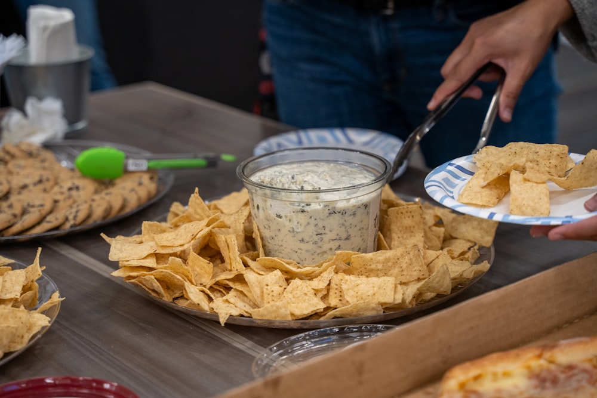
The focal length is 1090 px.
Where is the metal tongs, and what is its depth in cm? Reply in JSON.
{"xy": [443, 111], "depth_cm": 125.5}
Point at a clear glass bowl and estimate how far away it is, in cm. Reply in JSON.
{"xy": [312, 346], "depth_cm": 98.3}
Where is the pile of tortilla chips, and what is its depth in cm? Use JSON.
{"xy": [287, 287], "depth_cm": 103.5}
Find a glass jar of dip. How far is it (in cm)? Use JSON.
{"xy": [315, 201], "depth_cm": 104.9}
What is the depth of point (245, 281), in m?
1.070
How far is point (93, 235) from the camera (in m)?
1.250
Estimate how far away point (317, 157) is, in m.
1.179
